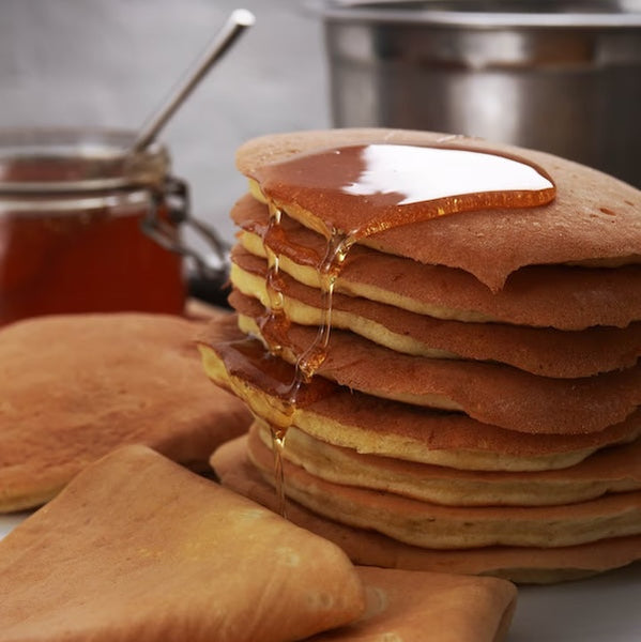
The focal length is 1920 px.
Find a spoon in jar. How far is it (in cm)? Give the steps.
Pixel: (194, 76)
Edges: (133, 152), (248, 11)
Span in pixels = sqrt((248 - 133)**2 + (152 - 11)**2) = 182 px
Actual span ~ 6.5 cm
Depth = focal length * actual span / span in pixels = 1920 * 6.5 / 182 = 68.6 cm
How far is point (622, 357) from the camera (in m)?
0.473
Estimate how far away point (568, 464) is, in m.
0.483
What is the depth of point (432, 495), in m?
0.482
